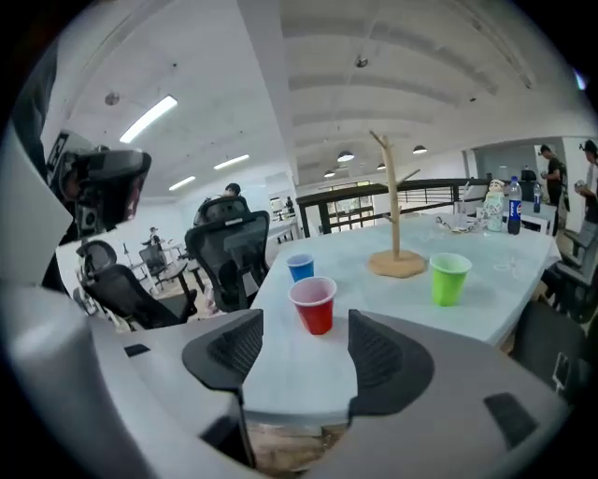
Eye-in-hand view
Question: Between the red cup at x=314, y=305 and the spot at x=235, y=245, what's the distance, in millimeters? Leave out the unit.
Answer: 793

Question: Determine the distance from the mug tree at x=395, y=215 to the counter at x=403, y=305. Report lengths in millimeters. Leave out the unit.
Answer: 226

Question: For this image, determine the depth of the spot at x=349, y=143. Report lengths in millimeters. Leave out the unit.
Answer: 4986

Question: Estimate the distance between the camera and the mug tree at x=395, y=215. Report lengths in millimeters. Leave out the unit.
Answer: 334

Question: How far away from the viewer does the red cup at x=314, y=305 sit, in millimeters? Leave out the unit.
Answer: 200

